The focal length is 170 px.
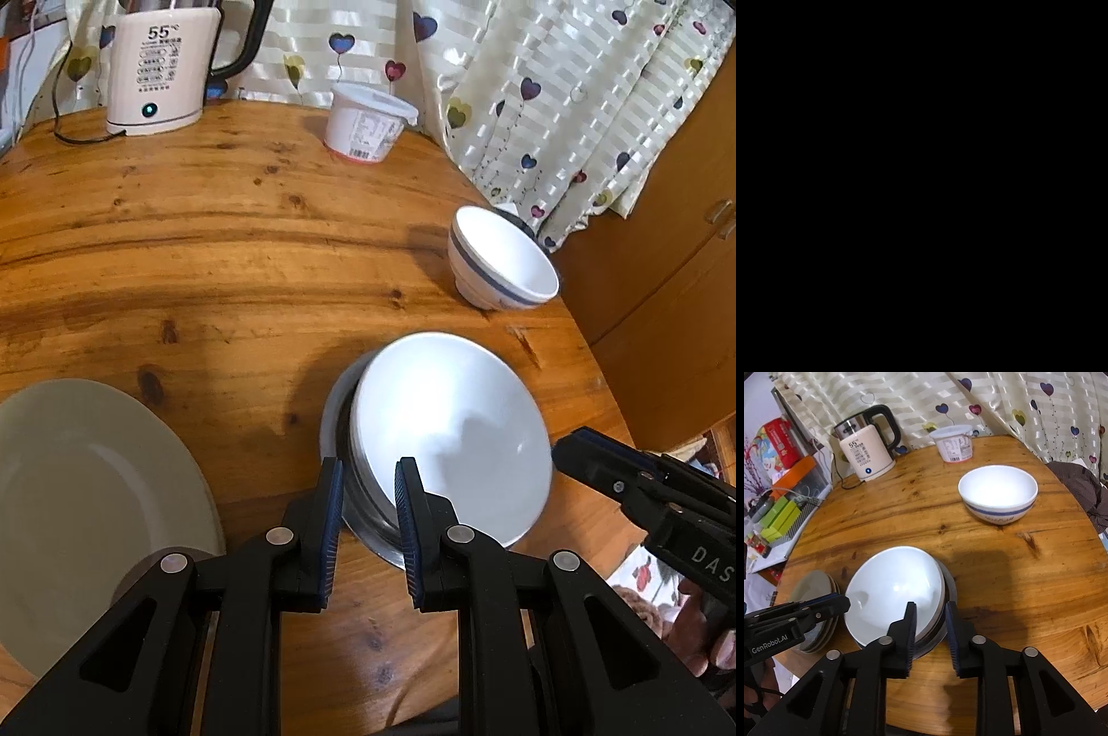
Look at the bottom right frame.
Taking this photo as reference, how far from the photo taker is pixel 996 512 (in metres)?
0.187

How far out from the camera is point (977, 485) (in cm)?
24.1

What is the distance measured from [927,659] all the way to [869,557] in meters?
0.199

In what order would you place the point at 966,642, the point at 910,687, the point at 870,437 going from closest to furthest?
the point at 966,642
the point at 910,687
the point at 870,437

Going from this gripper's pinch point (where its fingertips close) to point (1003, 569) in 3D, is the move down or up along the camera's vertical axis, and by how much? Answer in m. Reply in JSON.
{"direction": "up", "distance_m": 0.024}

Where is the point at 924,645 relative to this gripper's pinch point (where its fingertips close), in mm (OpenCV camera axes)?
(-4, 34, 4)

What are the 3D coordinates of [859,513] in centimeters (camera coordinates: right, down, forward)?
(-16.8, -10.3, 40.5)

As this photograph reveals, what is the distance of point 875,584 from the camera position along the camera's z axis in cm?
18.3

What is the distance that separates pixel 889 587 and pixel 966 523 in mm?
158

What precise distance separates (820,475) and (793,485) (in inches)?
7.60

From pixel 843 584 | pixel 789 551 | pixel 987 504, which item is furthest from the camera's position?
pixel 789 551

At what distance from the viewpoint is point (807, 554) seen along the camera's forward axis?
0.396 metres

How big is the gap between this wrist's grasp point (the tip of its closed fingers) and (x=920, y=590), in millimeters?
39

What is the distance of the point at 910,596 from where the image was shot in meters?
0.171

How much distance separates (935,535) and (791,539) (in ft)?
1.987

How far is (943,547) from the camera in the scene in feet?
0.824

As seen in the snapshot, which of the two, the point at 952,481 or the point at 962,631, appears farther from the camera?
the point at 952,481

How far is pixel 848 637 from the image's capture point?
21.1 cm

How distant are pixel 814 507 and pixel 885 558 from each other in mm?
675

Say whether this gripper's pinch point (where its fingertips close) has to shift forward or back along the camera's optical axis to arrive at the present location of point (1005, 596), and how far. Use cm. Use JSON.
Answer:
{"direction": "forward", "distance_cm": 5.1}

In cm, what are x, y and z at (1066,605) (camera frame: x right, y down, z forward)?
(16.0, 5.7, 14.2)

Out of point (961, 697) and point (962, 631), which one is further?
point (961, 697)

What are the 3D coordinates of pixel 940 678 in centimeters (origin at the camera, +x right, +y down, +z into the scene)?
(1.5, 13.1, 14.6)

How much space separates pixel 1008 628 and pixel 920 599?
10.1 centimetres

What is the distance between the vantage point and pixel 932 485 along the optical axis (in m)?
0.368

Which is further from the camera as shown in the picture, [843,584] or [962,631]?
[843,584]

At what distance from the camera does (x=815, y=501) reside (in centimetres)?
64.0
